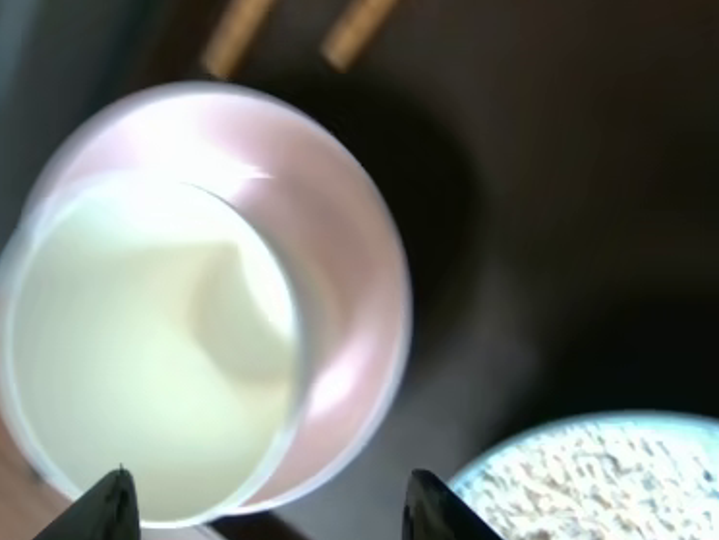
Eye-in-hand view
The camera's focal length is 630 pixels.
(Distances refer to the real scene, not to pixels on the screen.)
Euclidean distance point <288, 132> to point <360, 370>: 7.3 cm.
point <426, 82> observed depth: 21.0 cm.
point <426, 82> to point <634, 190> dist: 7.1 cm.
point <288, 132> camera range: 16.7 cm.
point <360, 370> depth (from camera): 19.0 cm.
